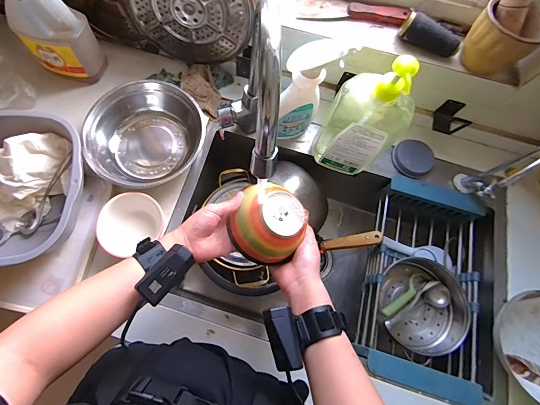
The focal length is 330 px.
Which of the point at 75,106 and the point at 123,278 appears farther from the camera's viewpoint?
the point at 75,106

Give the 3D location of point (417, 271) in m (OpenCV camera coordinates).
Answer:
(0.306, 0.142, 0.748)

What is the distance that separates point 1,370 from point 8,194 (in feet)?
1.221

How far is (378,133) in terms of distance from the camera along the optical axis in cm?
53.0

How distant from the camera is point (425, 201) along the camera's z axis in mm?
748

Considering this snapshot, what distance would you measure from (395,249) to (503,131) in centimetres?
32.2

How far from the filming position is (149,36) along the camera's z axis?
656mm

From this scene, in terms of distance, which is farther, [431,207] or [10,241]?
[431,207]

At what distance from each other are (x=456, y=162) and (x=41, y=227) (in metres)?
0.845

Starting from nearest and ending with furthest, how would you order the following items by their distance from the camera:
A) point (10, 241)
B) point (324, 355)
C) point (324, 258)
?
point (324, 355) → point (10, 241) → point (324, 258)

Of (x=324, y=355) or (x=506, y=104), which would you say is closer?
(x=324, y=355)

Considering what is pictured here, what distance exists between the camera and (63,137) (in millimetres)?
558

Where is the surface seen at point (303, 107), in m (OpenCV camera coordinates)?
(0.059, -0.178, 0.596)

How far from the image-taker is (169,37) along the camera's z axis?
0.652 metres

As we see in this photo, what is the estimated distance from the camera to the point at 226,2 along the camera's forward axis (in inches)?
21.97

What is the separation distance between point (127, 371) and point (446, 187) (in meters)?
0.674

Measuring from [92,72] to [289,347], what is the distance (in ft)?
2.121

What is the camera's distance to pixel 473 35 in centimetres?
55.8

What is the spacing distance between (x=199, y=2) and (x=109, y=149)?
13.34 inches

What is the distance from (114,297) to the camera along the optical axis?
14.07 inches

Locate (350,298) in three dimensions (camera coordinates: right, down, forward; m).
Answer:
(0.180, 0.218, 0.812)

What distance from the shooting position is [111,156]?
61.2 cm

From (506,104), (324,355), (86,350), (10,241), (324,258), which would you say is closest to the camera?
(86,350)
